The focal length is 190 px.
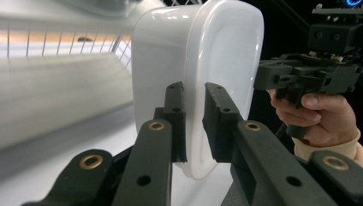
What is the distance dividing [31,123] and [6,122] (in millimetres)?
27

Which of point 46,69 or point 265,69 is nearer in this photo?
point 265,69

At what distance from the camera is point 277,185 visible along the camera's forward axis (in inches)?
1.86

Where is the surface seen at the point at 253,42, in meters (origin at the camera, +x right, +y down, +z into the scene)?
(0.069, -0.058, 0.177)

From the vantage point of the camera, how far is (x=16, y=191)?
0.23 m

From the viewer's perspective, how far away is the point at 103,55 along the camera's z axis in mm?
465

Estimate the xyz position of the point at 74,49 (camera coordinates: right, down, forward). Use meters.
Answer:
(-0.243, -0.120, 0.417)

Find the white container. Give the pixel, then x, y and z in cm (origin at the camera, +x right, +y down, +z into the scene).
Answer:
(201, 73), at (1.2, -1.9, 11.6)

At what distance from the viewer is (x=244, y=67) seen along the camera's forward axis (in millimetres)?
179

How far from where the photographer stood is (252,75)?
18.7 centimetres

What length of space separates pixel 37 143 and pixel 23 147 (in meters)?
0.02

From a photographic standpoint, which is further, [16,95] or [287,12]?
[287,12]

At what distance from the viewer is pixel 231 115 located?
0.263ft

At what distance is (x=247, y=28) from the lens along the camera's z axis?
0.17 meters

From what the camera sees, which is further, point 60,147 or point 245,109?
point 60,147

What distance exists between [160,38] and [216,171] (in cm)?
40.1

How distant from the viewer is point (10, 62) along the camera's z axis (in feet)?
1.03

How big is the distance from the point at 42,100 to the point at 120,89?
149mm
